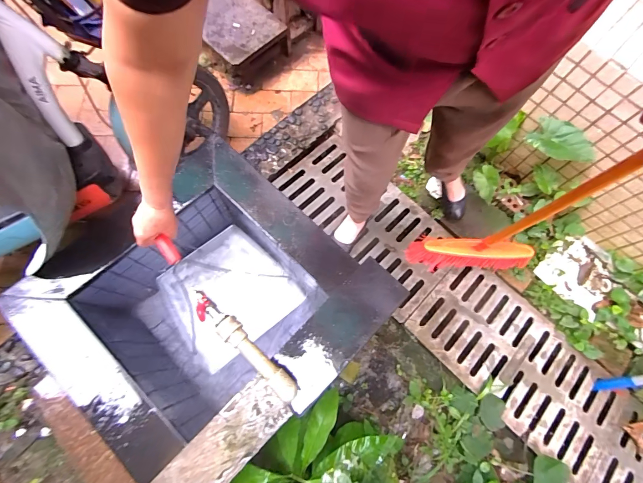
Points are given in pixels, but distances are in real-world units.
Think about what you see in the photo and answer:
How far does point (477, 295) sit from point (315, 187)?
0.69 metres

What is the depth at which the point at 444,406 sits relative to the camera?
3.127ft

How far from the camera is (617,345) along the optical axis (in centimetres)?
107.1

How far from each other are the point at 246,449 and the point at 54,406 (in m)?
0.78

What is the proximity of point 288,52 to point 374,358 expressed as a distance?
1.24m

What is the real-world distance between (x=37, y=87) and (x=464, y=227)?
1.32 m

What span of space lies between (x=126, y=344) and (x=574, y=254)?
1.46m

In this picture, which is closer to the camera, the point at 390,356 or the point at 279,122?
the point at 390,356

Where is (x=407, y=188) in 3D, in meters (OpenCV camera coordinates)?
(0.336, -0.205, 1.268)

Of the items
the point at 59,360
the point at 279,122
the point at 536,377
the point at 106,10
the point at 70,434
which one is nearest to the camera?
the point at 106,10

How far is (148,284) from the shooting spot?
0.94 metres

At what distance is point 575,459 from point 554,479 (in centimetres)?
21.5

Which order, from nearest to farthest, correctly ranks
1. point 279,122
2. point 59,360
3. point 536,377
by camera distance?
point 59,360 → point 536,377 → point 279,122

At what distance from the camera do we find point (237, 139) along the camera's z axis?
124.9 centimetres

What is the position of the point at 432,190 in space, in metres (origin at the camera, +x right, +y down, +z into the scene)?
(0.422, -0.193, 1.239)

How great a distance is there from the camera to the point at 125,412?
25.85 inches

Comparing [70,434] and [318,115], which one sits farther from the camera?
[318,115]

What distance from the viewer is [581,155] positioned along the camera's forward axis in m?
0.98

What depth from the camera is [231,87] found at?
1293mm

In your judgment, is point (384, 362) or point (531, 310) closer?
point (384, 362)

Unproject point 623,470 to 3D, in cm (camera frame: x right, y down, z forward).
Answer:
(87.8, 66.4, 94.6)

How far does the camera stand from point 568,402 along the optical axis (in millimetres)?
1012

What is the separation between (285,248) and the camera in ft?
2.60
